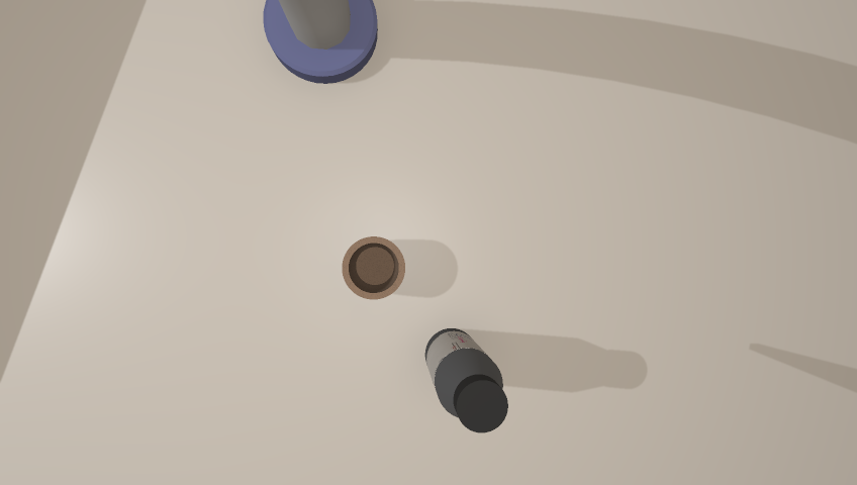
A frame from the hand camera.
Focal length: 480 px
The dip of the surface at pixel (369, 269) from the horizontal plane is 0 deg.
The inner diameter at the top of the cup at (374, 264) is 38 mm.
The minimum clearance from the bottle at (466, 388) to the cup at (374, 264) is 53 mm.
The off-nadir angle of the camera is 5 deg.
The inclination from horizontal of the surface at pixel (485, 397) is 0 deg.
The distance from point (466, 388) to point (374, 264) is 155 mm.
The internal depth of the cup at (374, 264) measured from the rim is 39 mm.
